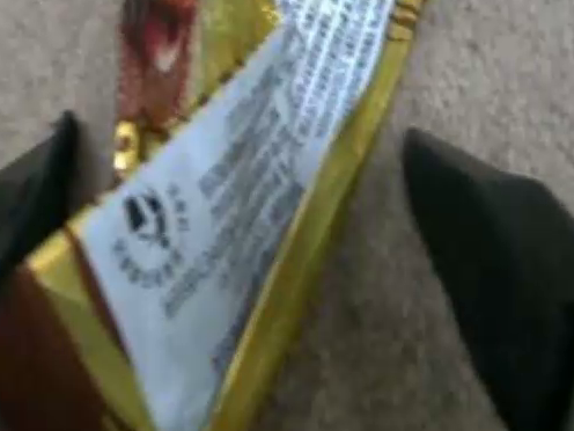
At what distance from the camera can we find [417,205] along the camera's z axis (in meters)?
0.13

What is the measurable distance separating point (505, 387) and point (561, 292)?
1.6cm

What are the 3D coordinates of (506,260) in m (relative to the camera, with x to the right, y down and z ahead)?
(0.036, 0.006, 0.102)

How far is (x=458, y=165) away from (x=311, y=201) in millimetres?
34

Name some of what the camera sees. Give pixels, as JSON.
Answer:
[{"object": "wrapper", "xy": [258, 145]}]

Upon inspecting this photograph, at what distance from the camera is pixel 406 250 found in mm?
153

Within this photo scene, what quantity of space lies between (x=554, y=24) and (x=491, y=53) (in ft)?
0.07

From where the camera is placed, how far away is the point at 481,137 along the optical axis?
0.525 ft

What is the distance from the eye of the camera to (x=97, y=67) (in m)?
0.15

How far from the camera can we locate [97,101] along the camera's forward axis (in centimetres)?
14.5

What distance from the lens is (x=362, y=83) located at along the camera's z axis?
5.70 inches

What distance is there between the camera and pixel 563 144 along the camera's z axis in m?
0.16

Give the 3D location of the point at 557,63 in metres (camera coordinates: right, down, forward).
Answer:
(0.074, -0.032, 0.167)

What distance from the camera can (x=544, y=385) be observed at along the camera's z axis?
0.09 m

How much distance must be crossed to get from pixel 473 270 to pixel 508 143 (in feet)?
0.20
